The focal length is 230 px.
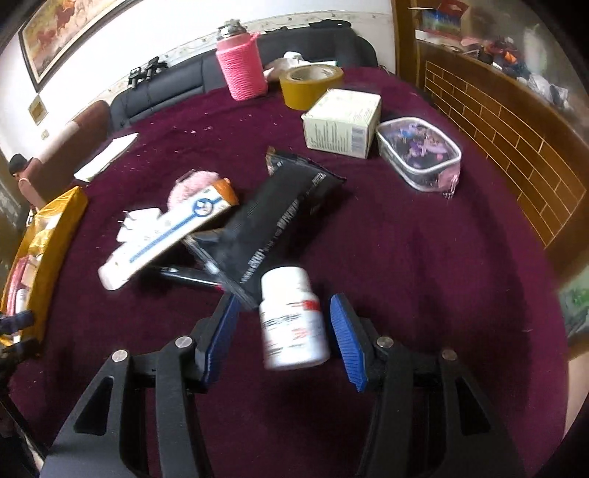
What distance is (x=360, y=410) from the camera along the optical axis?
3.84 inches

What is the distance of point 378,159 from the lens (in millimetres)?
212

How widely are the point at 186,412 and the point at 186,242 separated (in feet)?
0.43

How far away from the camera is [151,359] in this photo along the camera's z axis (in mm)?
67

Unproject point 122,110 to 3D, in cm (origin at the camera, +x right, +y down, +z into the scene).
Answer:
(-110.7, -90.7, 106.7)

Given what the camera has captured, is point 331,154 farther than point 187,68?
No

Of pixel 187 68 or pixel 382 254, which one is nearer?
pixel 382 254

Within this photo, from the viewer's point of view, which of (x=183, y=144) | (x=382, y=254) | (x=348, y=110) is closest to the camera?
(x=382, y=254)

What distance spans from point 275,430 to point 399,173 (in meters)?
0.23

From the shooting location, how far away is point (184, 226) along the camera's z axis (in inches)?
6.86

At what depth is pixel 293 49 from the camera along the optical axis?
958 mm

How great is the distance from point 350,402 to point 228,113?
43.7cm

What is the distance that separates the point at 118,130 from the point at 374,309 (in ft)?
5.88

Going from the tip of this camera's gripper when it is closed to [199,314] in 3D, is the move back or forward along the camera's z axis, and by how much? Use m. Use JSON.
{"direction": "forward", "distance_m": 0.024}

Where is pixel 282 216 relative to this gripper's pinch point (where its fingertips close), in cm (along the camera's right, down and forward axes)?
(-0.2, -5.3, 2.1)

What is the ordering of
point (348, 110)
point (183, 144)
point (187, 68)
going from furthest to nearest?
point (187, 68)
point (183, 144)
point (348, 110)

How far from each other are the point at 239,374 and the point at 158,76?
5.386ft

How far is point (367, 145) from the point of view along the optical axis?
202 mm

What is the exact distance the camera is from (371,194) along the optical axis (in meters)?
0.19

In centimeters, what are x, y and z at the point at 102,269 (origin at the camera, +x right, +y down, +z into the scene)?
(-16.3, 2.5, 15.6)

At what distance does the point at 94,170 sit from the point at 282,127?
1.516 feet

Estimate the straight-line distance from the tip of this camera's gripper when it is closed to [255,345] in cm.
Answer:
3.5

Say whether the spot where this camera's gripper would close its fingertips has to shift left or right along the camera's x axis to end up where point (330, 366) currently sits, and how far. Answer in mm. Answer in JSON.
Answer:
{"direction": "right", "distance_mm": 27}

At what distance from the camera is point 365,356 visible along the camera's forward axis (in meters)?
0.07

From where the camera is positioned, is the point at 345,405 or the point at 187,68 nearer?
the point at 345,405

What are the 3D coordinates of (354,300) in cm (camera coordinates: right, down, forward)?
(4.6, 3.8, 13.8)

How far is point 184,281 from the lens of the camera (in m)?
0.16
